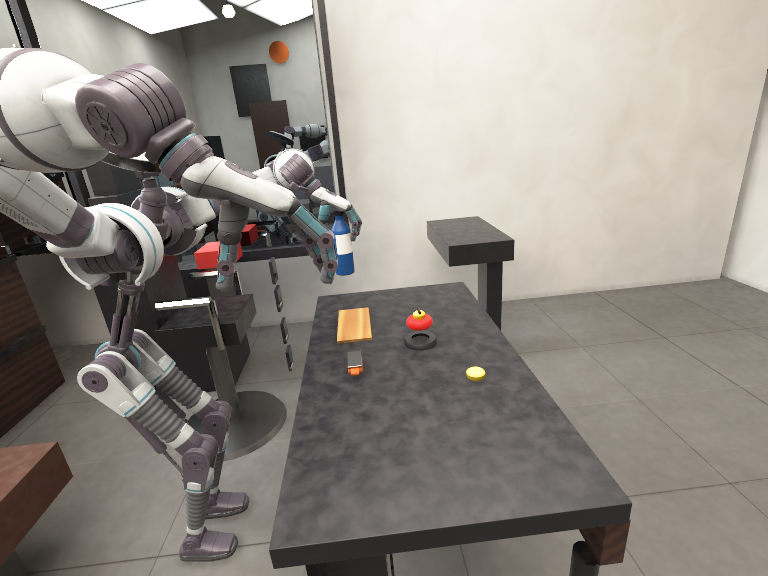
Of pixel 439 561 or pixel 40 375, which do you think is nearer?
pixel 439 561

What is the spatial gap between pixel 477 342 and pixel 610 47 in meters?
2.929

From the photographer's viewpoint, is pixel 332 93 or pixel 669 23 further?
pixel 669 23

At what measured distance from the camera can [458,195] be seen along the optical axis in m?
3.330

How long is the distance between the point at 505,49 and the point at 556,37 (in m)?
0.380

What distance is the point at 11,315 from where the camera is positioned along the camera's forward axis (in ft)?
8.480

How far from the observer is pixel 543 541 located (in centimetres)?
157.5

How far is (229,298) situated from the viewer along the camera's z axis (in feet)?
7.440

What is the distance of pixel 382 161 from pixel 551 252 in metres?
1.661

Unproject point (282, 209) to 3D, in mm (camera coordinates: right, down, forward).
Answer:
(-127, -98, 514)

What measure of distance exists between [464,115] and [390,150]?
617 mm

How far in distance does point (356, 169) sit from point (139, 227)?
229.9 centimetres

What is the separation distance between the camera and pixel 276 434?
2267 mm

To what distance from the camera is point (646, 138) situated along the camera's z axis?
3.287m

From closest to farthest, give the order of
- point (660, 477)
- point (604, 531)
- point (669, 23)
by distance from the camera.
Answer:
point (604, 531)
point (660, 477)
point (669, 23)

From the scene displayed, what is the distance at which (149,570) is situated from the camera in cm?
159.1

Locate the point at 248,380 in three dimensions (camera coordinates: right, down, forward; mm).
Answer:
(-926, 632, 2803)

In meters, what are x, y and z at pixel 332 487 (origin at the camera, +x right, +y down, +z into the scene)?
(-0.105, 0.406, 0.834)

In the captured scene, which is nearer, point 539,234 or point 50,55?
point 50,55

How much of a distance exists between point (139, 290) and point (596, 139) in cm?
336.0

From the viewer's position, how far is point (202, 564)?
5.239 feet

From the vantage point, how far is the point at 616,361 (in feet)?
8.755

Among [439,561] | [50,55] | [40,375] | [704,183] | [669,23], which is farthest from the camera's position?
[704,183]
